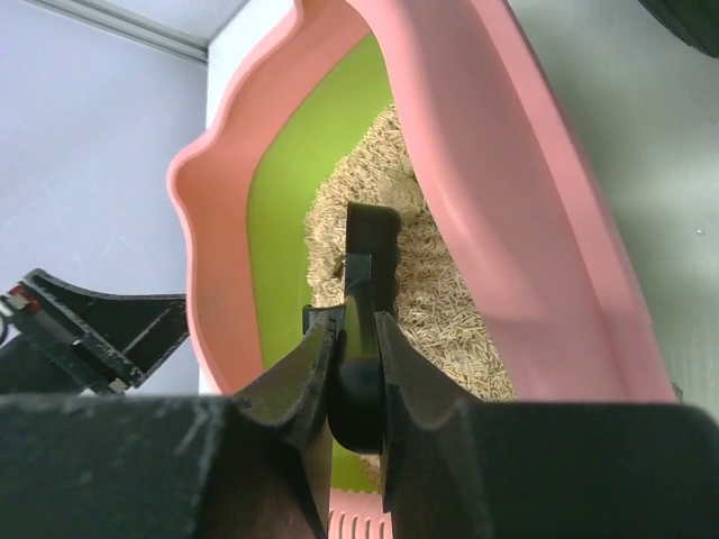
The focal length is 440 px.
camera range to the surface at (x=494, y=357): 264 mm
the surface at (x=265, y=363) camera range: 359 mm
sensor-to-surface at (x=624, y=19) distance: 242 mm
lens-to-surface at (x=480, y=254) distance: 149 mm
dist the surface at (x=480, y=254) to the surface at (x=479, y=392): 149 mm
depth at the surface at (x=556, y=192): 180 mm
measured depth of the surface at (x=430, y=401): 77 mm
